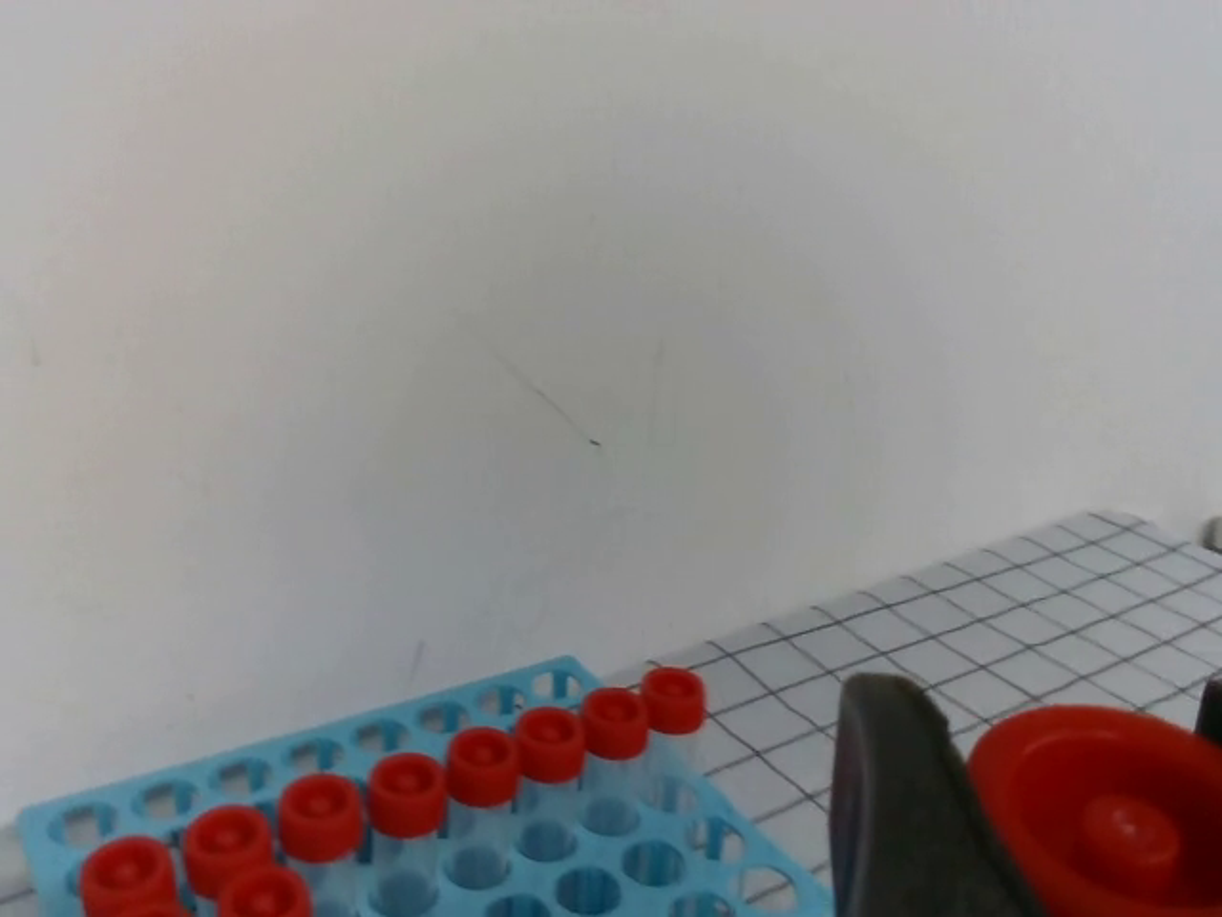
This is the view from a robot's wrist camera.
Query: What's the grasp width for the round red plastic tube cap seen at [613, 711] in inches? Round it. Digits only.
Result: 1
Query: Distance of the round red plastic tube cap seen at [613, 711] from the lens in inches? Round it. Digits only.
Result: 19
